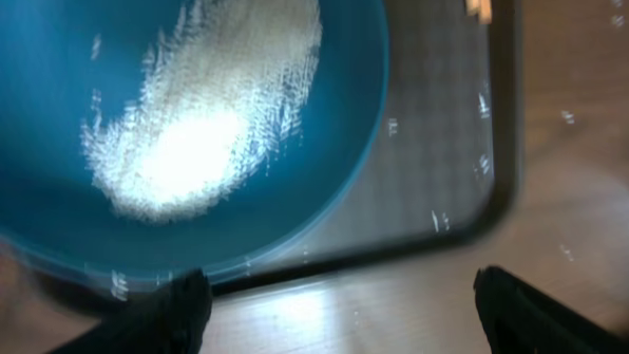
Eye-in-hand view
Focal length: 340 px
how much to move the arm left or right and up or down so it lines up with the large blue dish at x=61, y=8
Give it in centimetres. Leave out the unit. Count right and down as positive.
[-13.7, -6.7]
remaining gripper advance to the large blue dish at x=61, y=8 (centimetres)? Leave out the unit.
11.4
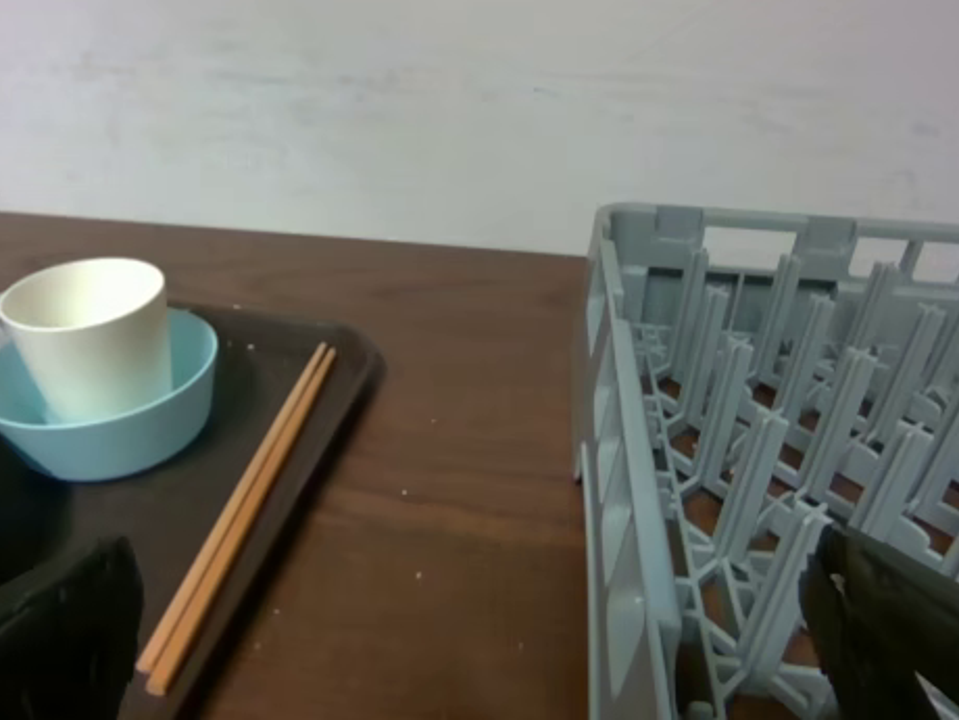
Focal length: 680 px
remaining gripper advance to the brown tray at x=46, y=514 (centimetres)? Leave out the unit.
18.5
